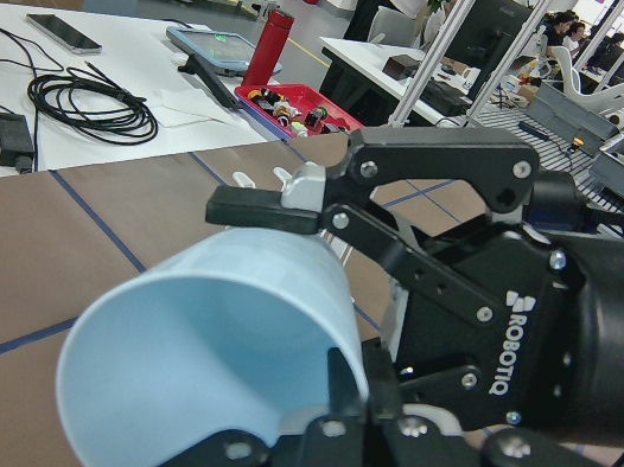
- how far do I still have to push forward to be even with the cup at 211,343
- 1.6 in
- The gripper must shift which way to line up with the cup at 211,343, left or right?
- left
